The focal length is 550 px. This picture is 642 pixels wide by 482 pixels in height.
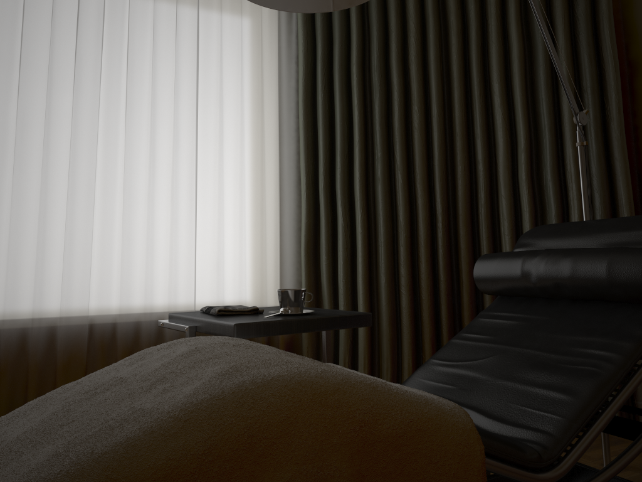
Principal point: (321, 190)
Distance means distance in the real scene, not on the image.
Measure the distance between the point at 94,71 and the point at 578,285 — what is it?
216 cm

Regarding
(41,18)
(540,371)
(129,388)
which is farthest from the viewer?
(41,18)

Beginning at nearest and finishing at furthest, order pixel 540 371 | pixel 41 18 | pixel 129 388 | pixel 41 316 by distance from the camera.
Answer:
pixel 129 388, pixel 540 371, pixel 41 316, pixel 41 18

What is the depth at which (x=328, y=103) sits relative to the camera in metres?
2.83

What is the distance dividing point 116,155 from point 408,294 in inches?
58.2

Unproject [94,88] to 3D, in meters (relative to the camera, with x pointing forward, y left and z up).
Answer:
(2.50, 1.02, 0.46)

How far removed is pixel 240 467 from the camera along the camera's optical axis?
75 centimetres

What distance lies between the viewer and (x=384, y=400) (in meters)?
0.89

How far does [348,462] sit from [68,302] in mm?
1869

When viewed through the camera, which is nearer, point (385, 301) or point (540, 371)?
point (540, 371)

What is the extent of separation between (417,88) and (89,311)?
1.81 m

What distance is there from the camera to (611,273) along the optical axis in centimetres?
131

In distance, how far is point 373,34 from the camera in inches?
109

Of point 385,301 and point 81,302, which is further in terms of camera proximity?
point 385,301

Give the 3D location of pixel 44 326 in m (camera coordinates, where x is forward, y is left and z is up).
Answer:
(2.30, 1.15, -0.56)

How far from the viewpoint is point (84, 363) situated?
2.33m

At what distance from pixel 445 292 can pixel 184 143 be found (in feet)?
4.64

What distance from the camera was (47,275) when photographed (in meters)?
2.33

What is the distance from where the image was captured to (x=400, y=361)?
2579mm

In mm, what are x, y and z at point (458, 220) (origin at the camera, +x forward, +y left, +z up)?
(2595, -645, -138)

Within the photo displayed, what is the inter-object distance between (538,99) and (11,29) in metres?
2.35

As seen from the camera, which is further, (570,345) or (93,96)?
(93,96)

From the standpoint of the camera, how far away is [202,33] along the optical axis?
279 cm
